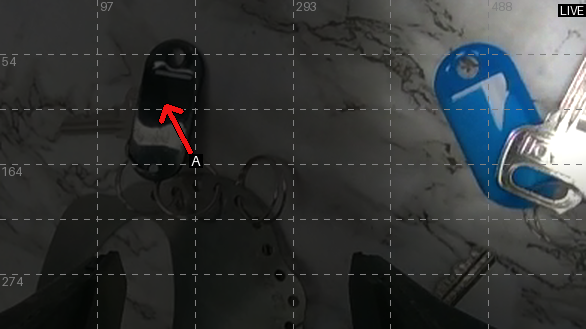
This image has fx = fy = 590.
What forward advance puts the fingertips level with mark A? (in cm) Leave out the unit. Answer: 7.0
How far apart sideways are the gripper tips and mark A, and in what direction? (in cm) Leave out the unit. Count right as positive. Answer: -2.5
